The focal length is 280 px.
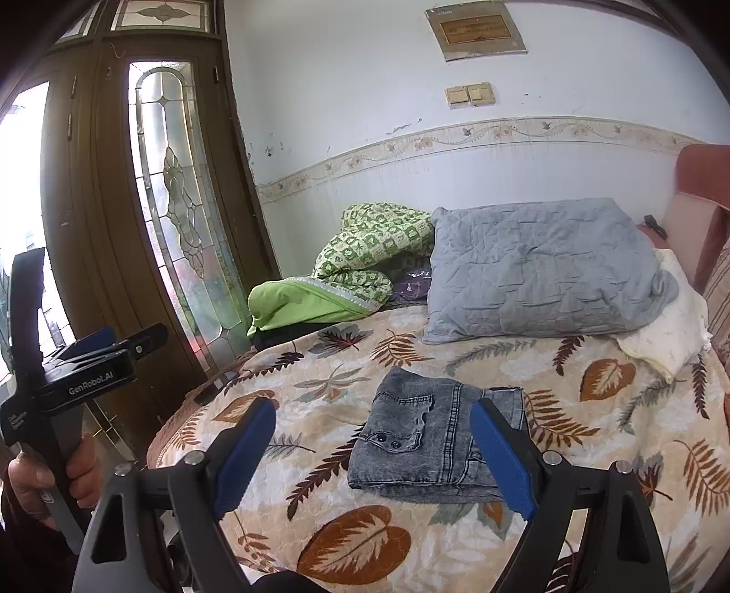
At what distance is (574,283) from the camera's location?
0.489 metres

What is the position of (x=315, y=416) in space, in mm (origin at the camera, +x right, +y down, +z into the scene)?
(-102, 173, 489)

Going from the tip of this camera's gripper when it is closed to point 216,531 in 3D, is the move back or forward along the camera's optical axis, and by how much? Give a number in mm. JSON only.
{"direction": "back", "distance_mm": 81}

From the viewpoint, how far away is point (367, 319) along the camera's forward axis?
819 millimetres

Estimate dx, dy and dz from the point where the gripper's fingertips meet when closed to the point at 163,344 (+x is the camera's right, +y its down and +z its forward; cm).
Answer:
(-16.4, -1.9, 4.7)

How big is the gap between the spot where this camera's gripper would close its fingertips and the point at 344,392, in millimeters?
447

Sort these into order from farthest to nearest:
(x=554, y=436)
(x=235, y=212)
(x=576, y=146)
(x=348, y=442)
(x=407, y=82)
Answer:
1. (x=235, y=212)
2. (x=407, y=82)
3. (x=576, y=146)
4. (x=348, y=442)
5. (x=554, y=436)

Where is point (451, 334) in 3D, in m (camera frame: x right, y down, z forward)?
(0.194, 0.029, 0.658)

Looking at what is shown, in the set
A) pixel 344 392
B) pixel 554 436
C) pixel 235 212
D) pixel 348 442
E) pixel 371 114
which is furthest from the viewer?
pixel 235 212

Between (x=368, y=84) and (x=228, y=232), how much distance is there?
0.888m

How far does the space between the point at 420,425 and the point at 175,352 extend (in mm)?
969

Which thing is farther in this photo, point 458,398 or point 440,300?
point 440,300

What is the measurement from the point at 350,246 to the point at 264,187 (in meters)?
0.830

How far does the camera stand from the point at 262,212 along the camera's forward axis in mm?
1243

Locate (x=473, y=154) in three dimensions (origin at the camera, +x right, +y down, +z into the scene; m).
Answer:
(0.371, -0.601, 0.829)

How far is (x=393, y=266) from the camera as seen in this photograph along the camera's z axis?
3.113 ft

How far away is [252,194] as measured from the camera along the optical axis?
3.847 feet

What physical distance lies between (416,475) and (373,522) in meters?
0.093

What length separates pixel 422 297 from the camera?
2.847 ft

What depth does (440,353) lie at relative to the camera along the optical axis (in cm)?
63.4

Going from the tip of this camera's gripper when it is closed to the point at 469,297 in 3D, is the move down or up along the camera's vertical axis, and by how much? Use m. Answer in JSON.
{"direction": "up", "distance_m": 0.093}

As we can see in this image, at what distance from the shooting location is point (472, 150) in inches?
32.46

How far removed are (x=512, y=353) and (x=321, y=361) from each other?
461 mm

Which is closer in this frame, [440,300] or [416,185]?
[440,300]

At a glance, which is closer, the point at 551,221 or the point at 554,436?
the point at 554,436

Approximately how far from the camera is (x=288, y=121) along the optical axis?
104.3 cm

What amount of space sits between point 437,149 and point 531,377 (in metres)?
0.850
